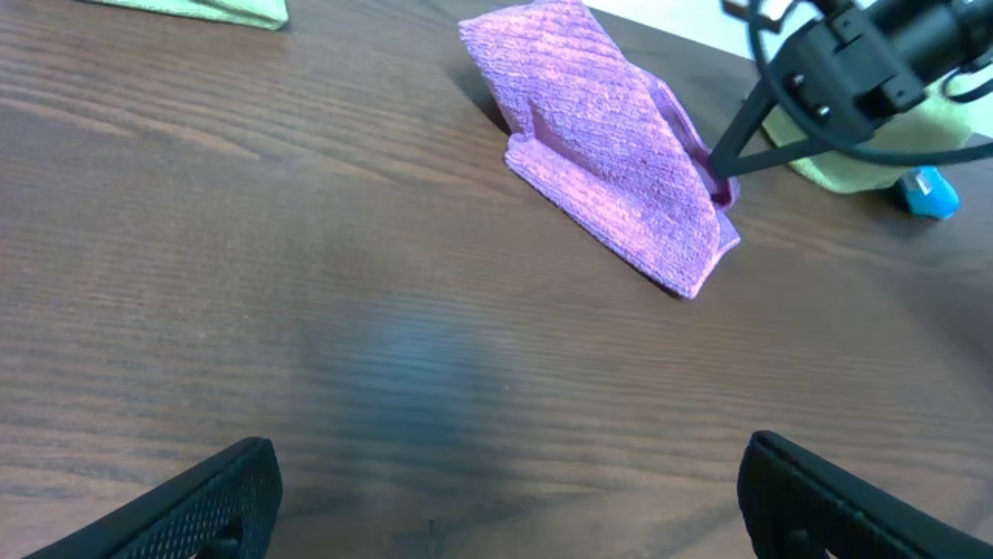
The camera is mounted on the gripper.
sideways offset the purple cloth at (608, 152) vs gripper Just about 0.068 metres right.
Give the along-axis distance from the fingertip plane to the purple cloth. About 0.250 metres along the axis.
vertical offset, wrist-cam image, gripper line to the purple cloth Jog 0.005 metres up.
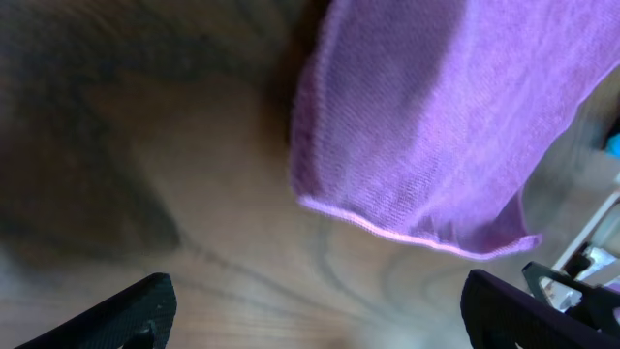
sideways offset the purple cloth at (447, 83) vs gripper Just about 0.062 metres right.
Give the along-axis distance from the fingertip plane to the purple cloth. About 0.077 metres along the axis.
vertical offset, wrist-cam image, gripper line to the purple cloth Jog 0.047 metres up.
